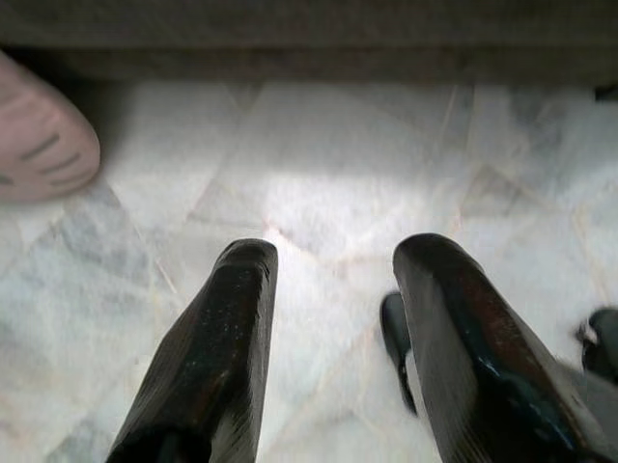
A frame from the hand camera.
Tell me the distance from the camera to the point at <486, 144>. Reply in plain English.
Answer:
Its depth is about 656 mm.
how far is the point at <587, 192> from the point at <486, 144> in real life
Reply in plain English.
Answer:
The distance is about 174 mm.
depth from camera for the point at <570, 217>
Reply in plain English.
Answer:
627 mm from the camera.
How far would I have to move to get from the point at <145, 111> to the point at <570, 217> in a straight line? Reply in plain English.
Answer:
They're about 784 mm apart.
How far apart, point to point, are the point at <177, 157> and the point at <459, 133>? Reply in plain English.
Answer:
507 mm or so.
